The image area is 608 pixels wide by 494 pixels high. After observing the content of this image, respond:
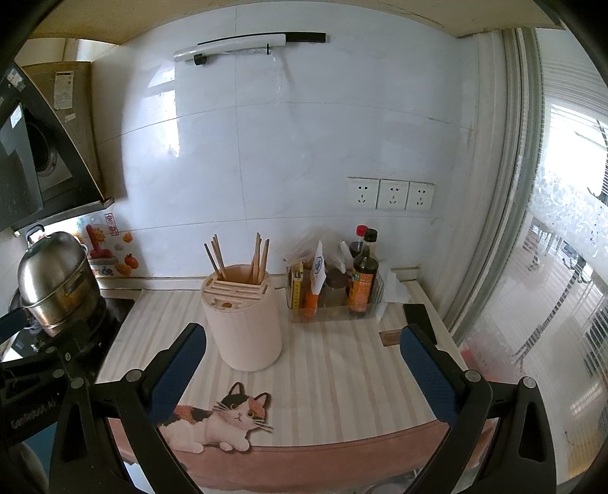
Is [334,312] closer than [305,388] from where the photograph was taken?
No

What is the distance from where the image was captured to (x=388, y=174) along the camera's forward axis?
22.21 inches

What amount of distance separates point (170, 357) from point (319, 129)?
21.33 inches

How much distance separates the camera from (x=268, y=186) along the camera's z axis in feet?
1.843

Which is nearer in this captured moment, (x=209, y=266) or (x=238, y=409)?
(x=238, y=409)

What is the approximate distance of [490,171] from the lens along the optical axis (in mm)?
431

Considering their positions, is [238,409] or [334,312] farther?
[334,312]

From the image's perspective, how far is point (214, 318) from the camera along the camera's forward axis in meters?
0.397

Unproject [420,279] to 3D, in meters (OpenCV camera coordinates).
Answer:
(0.416, 0.074, 0.765)

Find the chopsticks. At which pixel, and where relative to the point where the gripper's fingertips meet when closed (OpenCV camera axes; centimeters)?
(258, 258), offset (-9.3, -3.6, 33.6)

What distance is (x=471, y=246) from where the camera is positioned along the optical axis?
1.784ft

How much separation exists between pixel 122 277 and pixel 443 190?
1.138 meters

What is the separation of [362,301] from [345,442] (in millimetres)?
357

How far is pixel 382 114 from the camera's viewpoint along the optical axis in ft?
1.546

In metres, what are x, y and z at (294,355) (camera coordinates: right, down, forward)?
(-0.025, 0.231, 0.530)

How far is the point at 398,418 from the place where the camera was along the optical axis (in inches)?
14.95

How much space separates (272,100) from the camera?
439 mm

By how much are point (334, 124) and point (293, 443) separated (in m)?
0.690
